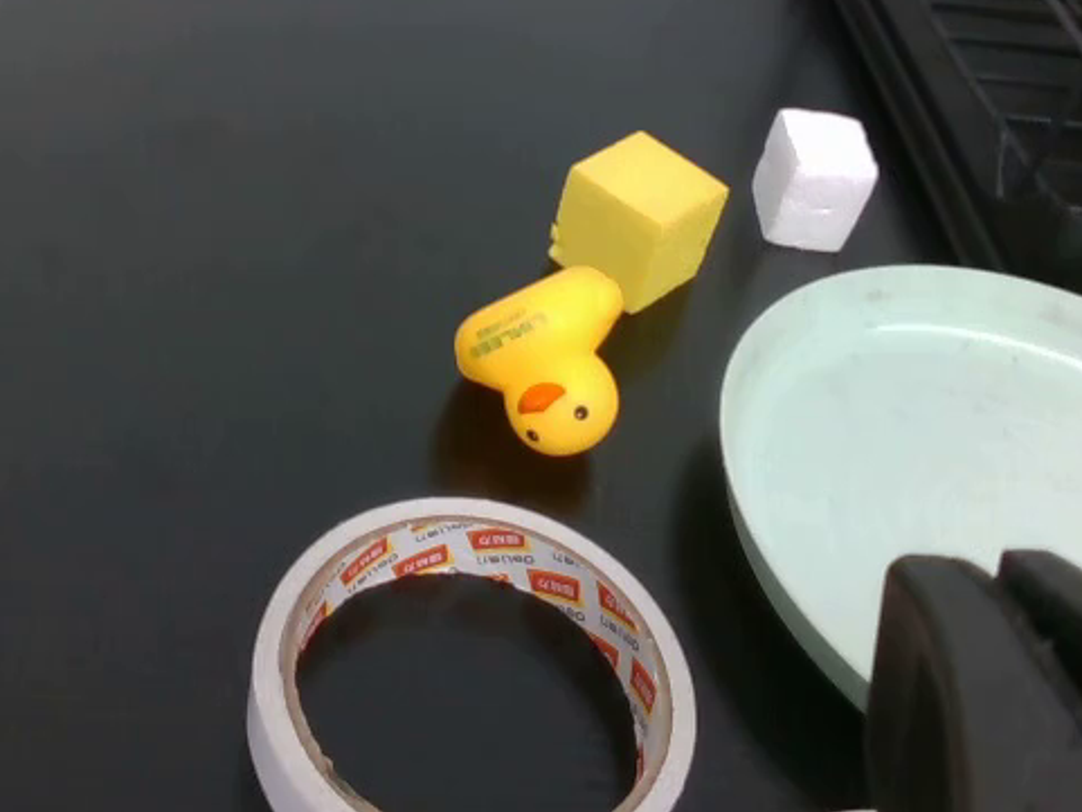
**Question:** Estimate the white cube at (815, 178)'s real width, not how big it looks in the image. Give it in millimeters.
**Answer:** Close to 42 millimeters.

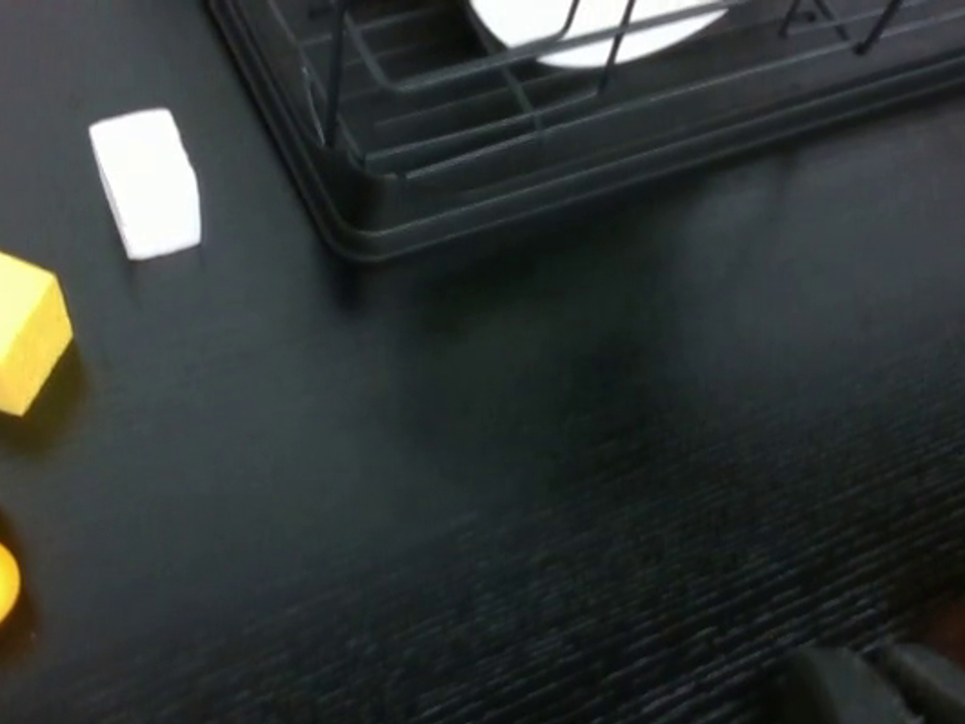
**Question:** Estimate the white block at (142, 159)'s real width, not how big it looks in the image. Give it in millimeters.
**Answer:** Close to 30 millimeters.

